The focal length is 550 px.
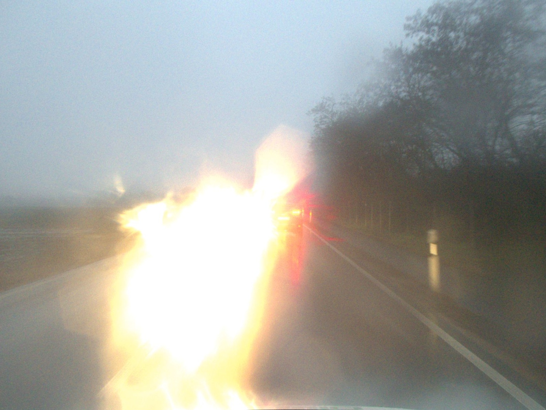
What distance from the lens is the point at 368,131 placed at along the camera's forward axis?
101 ft

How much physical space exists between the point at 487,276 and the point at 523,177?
10.8m

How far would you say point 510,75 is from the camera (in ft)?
79.1

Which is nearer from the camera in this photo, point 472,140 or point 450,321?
point 450,321

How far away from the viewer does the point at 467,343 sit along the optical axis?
6.17 metres

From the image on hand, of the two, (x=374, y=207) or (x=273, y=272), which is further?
(x=374, y=207)

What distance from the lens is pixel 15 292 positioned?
10398 mm

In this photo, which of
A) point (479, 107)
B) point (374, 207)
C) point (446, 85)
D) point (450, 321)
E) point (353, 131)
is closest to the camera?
point (450, 321)

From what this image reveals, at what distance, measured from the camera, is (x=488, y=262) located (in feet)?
51.8

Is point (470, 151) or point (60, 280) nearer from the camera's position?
point (60, 280)

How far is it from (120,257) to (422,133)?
12929 millimetres

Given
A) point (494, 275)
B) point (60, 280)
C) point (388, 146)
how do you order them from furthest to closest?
1. point (388, 146)
2. point (494, 275)
3. point (60, 280)

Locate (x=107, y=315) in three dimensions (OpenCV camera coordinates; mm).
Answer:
(-2302, 1462, 7745)

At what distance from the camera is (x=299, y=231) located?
23881 millimetres

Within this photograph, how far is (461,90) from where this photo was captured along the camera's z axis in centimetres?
2156

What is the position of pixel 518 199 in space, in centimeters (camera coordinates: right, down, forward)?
(948, -20, 2102)

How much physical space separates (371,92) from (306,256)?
13.2 metres

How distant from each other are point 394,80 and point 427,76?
7696mm

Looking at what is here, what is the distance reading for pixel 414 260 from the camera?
9.89 m

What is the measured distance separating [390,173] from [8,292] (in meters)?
26.3

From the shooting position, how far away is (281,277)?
23.9m

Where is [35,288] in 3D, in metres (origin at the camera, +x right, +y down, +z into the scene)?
(-4.67, 1.57, 11.00)

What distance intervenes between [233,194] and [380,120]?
14515 millimetres
